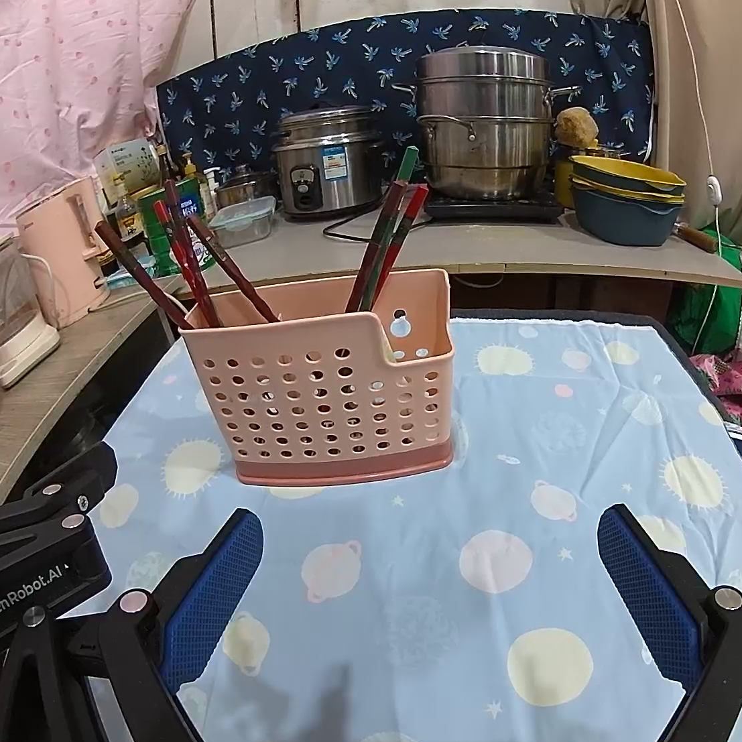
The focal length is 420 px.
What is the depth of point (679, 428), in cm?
35.2
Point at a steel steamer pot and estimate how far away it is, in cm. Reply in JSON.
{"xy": [482, 98], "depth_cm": 61.7}
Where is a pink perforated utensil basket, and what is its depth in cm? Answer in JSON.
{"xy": [326, 395], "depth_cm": 27.3}
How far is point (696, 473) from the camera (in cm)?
30.8
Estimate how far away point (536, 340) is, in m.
0.478
